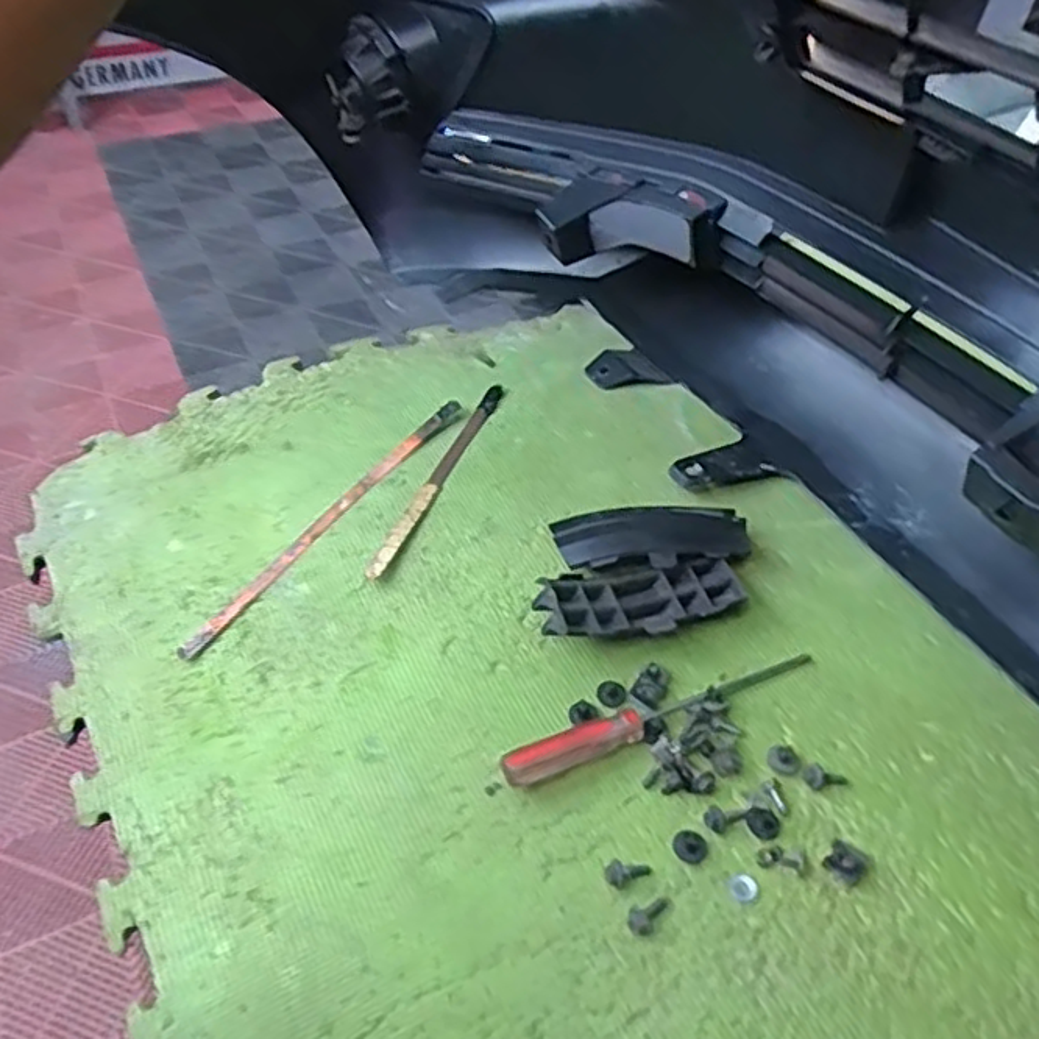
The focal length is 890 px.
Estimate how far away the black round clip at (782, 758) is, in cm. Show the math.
Edges: (766, 760), (802, 760)
True size parallel to the image plane ≈ 2.3 cm
Size in pixels = 802 − 766 = 36 px
Depth = focal length × true size ÷ size in pixels = 890 × 2.3 ÷ 36 = 56.9 cm
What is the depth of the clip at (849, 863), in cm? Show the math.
Edges: (830, 845), (868, 873)
True size parallel to the image plane ≈ 2.7 cm
Size in pixels = √((868 − 830)² + (873 − 845)²) = 47 px
Depth = focal length × true size ÷ size in pixels = 890 × 2.7 ÷ 47 = 51.1 cm
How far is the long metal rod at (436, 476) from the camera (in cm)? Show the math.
Edges: (502, 386), (369, 580)
True size parallel to the image plane ≈ 19.6 cm
Size in pixels = √((502 − 369)² + (580 − 386)²) = 235 px
Depth = focal length × true size ÷ size in pixels = 890 × 19.6 ÷ 235 = 74.2 cm
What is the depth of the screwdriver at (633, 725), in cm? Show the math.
Edges: (504, 778), (810, 655)
True size parallel to the image plane ≈ 21.8 cm
Size in pixels = √((810 − 504)² + (778 − 655)²) = 330 px
Depth = focal length × true size ÷ size in pixels = 890 × 21.8 ÷ 330 = 58.8 cm
